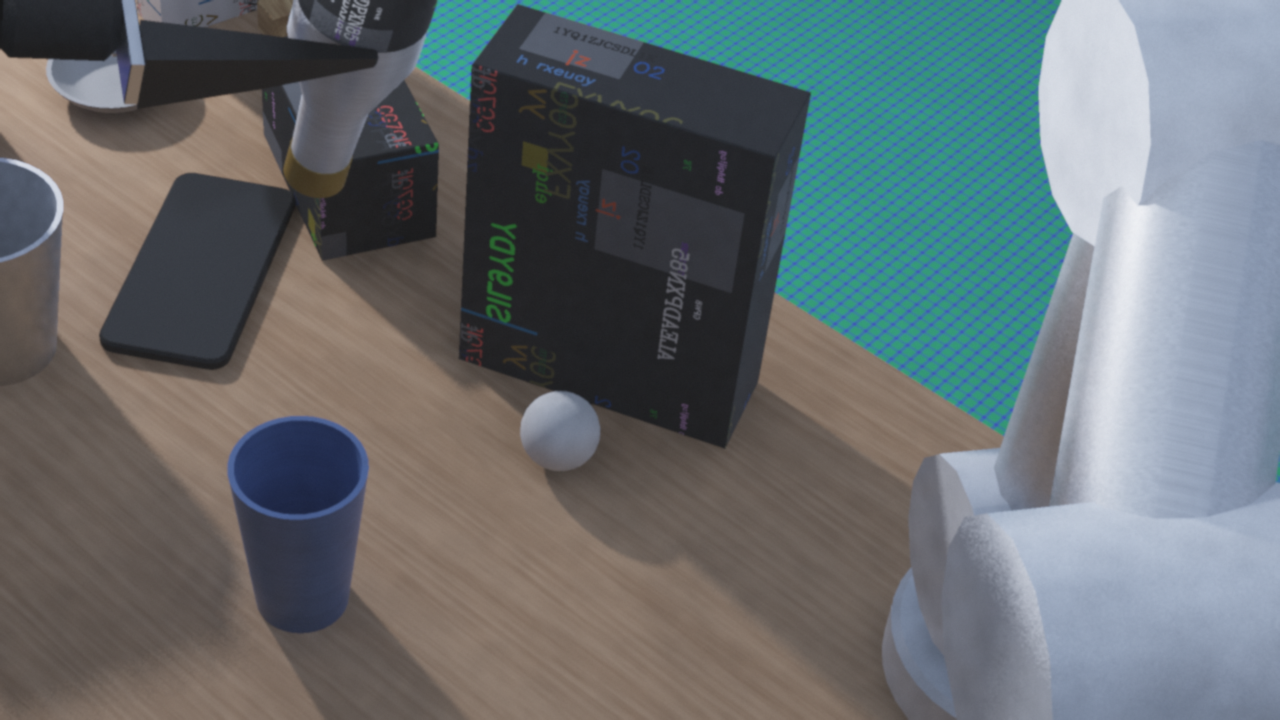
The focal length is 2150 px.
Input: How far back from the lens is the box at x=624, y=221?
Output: Roughly 43.4 inches.
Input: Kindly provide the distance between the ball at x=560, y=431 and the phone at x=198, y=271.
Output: Roughly 9.9 inches.
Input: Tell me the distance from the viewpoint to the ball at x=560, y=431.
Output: Roughly 44.6 inches.
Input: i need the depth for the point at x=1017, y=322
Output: Roughly 85.9 inches.
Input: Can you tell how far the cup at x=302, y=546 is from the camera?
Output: Roughly 39.9 inches.
